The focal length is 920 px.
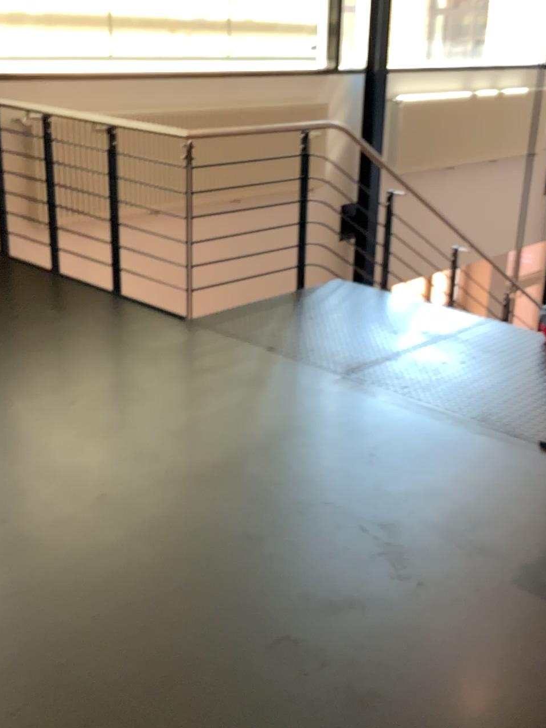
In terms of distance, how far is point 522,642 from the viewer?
7.97 feet

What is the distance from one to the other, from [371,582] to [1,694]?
1.05 metres

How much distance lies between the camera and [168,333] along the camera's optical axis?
4761 mm

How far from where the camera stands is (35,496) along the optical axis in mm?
3122

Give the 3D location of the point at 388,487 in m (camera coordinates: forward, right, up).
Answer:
(3.24, 0.41, -0.44)

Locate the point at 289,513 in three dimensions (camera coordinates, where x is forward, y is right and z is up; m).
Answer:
(3.06, 0.06, -0.49)

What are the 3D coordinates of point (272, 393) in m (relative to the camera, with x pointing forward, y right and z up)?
(4.02, 0.00, -0.13)

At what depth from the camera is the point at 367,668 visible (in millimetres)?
2322

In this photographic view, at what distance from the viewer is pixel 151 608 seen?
2.55 meters

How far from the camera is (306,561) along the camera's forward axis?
2789 mm

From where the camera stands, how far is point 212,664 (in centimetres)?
233

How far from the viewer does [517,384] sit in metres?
4.19

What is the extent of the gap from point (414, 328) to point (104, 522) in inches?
93.7

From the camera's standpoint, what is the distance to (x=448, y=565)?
2778 mm
